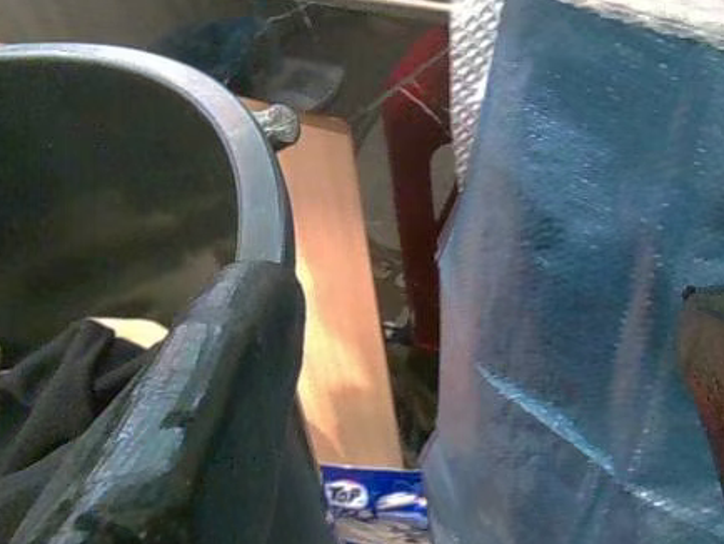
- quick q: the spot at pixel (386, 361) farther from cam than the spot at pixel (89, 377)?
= Yes
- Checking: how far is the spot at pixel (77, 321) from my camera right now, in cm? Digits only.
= 28.8
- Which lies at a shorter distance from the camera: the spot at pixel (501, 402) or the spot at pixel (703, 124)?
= spot at pixel (703, 124)
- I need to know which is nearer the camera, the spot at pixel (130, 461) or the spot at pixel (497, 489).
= spot at pixel (130, 461)
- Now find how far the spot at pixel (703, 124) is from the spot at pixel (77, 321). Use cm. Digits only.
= 24.7
